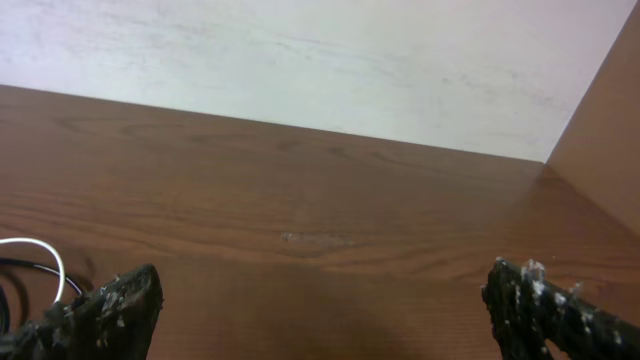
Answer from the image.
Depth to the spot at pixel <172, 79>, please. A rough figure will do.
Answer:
55 cm
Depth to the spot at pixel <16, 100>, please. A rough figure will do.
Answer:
51 cm
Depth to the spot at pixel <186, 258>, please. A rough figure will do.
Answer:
31 cm
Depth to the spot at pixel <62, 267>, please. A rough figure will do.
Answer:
26 cm
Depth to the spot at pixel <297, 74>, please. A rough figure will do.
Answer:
56 cm
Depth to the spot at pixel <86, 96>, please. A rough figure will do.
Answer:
56 cm
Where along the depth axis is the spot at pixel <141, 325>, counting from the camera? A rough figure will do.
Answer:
8 cm
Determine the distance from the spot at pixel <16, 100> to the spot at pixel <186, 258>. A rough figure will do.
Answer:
46 cm
